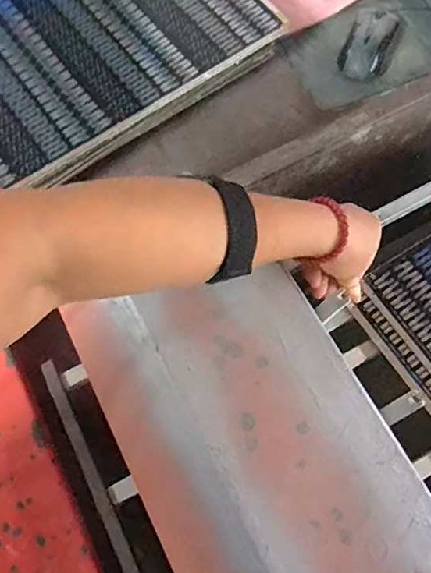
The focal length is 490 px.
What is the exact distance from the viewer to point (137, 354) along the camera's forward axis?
415 mm

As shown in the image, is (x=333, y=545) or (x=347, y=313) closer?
(x=333, y=545)

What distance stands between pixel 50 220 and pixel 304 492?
0.847ft

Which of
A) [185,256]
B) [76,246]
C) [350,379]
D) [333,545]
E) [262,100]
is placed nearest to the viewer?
[76,246]

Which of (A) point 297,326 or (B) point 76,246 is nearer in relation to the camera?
(B) point 76,246

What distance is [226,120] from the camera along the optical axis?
1.871 ft

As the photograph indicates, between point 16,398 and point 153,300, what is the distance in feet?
0.525

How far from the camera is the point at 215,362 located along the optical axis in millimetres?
399

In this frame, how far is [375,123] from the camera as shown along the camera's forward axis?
1.754 feet

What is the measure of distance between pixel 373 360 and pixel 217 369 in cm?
15.2

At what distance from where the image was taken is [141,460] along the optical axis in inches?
15.38

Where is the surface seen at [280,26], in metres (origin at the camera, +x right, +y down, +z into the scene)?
(0.072, -0.283, 0.530)

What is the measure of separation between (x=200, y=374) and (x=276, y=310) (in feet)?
0.265

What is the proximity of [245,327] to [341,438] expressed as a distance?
0.377ft

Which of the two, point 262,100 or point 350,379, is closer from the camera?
point 350,379

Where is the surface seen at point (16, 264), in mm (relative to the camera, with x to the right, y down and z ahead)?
(-90, -10, 233)

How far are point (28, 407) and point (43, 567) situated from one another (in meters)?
0.131

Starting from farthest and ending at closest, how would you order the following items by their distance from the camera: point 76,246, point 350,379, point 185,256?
point 350,379 > point 185,256 > point 76,246

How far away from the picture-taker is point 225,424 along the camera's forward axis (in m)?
0.378

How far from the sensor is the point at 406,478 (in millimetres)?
349

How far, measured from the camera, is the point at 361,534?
0.341 metres

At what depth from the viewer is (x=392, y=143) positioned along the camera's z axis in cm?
58.4

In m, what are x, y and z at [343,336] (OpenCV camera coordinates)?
(0.122, 0.048, 0.456)
